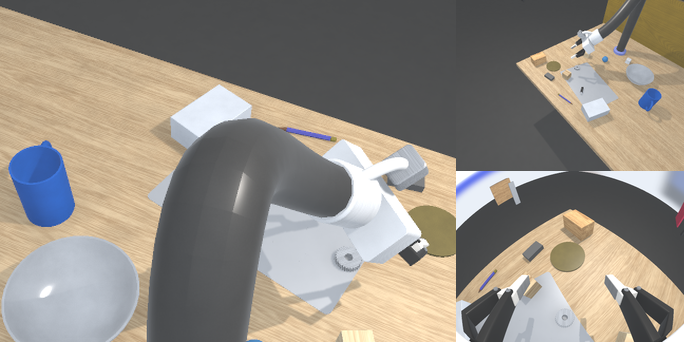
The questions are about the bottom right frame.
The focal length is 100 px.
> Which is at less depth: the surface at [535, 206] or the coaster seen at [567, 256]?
That would be the coaster seen at [567, 256].
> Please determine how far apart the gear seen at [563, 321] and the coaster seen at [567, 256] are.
Just about 15.5 cm.
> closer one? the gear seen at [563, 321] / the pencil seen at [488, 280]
Going with the gear.
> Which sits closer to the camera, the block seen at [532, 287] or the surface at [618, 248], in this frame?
I'd say the block seen at [532, 287].
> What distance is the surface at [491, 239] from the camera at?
Estimated at 126.0 cm.
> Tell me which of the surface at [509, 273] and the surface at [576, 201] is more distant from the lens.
The surface at [576, 201] is farther.
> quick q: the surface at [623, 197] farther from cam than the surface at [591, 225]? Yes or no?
Yes
